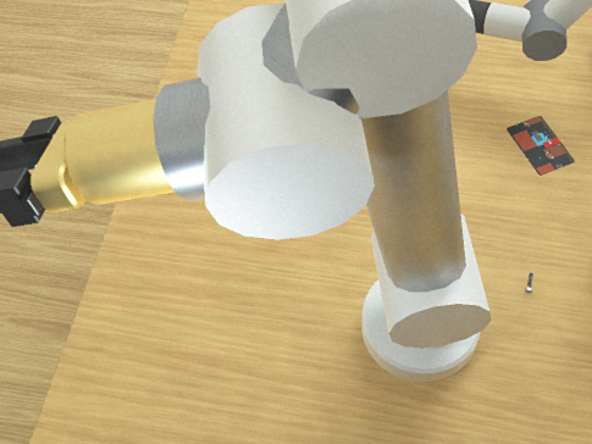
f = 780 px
Is pixel column 397, row 264 nearer the camera than pixel column 501, row 311, or is it the reverse?
pixel column 397, row 264
Let me check the distance from pixel column 514, row 420 to the card @ column 540, row 145. Use cm. Just the number.
38
Is the card @ column 540, row 145 or is pixel column 311, row 178 the farther one from the camera?
card @ column 540, row 145
